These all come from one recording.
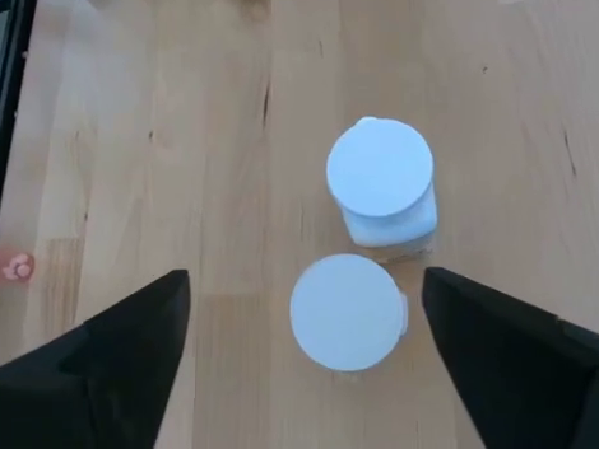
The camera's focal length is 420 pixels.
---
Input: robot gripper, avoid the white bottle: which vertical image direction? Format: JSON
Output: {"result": "down"}
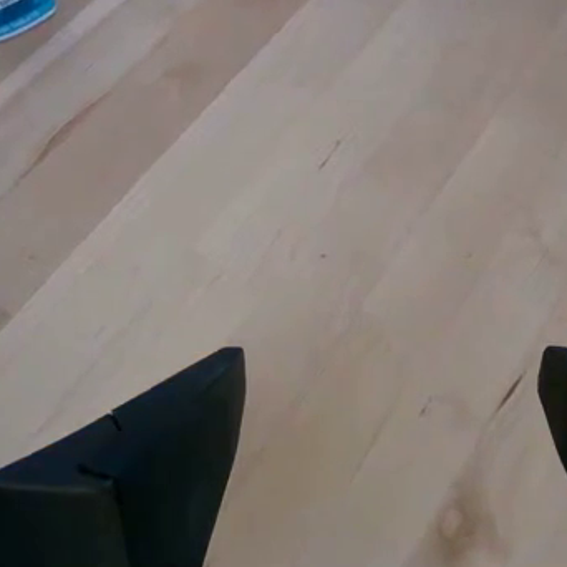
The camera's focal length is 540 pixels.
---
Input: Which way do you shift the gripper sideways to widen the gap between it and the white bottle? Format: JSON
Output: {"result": "right"}
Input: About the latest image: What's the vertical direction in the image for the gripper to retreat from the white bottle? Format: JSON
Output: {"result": "down"}
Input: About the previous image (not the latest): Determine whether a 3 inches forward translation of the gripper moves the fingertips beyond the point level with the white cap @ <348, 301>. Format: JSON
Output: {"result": true}
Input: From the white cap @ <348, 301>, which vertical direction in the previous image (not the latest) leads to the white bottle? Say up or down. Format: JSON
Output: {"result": "up"}
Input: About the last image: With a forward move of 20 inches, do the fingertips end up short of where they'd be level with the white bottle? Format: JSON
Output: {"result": false}
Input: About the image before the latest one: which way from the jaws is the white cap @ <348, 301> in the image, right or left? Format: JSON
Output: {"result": "right"}
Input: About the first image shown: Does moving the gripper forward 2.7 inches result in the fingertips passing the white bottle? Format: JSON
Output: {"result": true}
